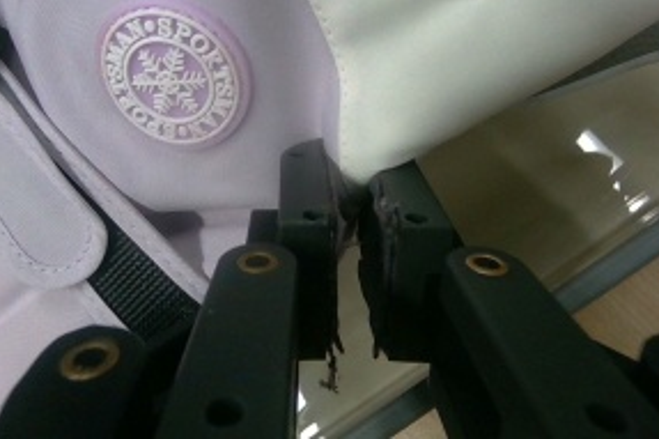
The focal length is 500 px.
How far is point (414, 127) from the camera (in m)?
0.09
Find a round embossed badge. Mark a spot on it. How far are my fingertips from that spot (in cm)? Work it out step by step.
Where the fingertips would meet: at (332, 191), depth ≈ 11.2 cm
Round embossed badge: at (173, 63), depth ≈ 9.6 cm
Ahead = object depth - fingertip depth = 9.6 - 11.2 = -1.6 cm
Right of the fingertips ≈ -3.2 cm
Down from the fingertips ≈ -2.6 cm
Distance = sqrt(ahead^2 + right^2 + down^2) = sqrt((-1.6)^2 + (-3.2)^2 + (-2.6)^2) = 4.4 cm
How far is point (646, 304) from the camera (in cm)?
15.7
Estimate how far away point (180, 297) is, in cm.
9.4
